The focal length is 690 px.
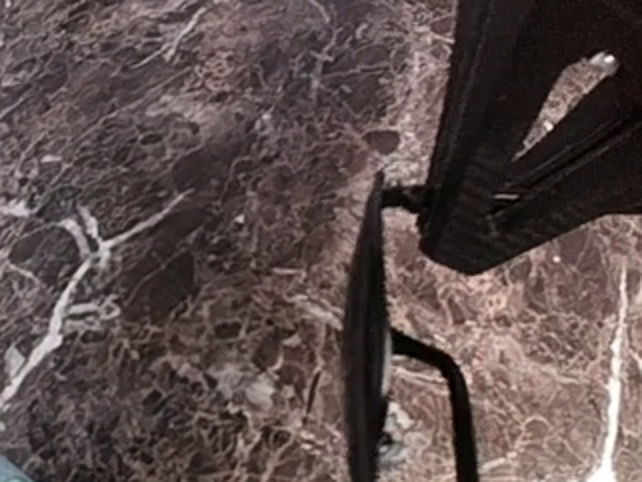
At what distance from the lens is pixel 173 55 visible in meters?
0.343

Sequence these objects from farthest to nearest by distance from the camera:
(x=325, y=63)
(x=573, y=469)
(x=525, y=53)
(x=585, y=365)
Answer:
(x=325, y=63) → (x=585, y=365) → (x=573, y=469) → (x=525, y=53)

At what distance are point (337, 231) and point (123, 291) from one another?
0.299 feet

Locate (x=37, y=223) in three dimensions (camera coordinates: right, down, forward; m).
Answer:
(-0.122, -0.008, 0.279)

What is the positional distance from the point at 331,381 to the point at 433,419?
1.59 inches

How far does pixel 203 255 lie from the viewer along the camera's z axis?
27.6 cm

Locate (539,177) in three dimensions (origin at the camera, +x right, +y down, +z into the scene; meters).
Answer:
(0.049, -0.014, 0.150)

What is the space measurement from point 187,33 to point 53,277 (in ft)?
0.523

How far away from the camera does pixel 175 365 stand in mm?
248

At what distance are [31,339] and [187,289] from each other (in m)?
0.065

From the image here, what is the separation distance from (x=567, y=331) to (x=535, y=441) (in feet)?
0.164

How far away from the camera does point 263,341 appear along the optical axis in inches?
10.09

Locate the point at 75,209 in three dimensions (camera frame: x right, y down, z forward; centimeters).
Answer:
(-10.6, -1.4, 28.5)

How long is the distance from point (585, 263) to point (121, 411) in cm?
20.1

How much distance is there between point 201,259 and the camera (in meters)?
0.275

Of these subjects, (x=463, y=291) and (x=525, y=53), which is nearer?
(x=525, y=53)

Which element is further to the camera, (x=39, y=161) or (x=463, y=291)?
(x=39, y=161)

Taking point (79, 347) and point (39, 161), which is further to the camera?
point (39, 161)

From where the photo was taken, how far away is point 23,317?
253 mm

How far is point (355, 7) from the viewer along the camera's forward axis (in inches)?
14.72

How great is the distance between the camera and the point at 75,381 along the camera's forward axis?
24.1cm

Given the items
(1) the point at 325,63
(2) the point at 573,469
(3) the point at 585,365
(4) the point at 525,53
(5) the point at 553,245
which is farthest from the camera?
(1) the point at 325,63

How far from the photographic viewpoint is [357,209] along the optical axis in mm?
294
